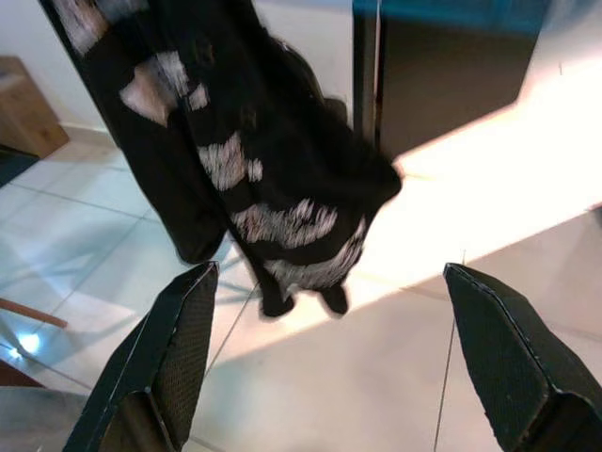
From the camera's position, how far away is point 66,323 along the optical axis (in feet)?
3.663

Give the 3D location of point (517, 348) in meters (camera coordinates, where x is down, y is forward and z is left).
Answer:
(0.027, 0.075, -0.043)

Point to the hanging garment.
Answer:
(254,160)

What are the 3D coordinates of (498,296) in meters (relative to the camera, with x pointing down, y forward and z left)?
(0.019, 0.090, -0.046)

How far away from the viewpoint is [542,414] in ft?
0.223

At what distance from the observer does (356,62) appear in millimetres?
1019

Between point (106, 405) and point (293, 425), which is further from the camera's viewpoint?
point (293, 425)

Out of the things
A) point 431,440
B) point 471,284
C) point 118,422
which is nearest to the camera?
point 118,422

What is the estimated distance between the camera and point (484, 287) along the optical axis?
0.312 feet

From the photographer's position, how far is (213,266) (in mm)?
107

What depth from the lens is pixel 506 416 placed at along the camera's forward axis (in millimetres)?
77

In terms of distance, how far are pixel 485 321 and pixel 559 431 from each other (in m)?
0.025

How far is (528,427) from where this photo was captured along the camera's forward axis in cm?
7.1

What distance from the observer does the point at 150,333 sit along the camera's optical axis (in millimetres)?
77

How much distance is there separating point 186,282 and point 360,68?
1.038 metres

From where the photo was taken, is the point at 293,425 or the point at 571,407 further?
the point at 293,425

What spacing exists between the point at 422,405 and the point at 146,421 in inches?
34.59
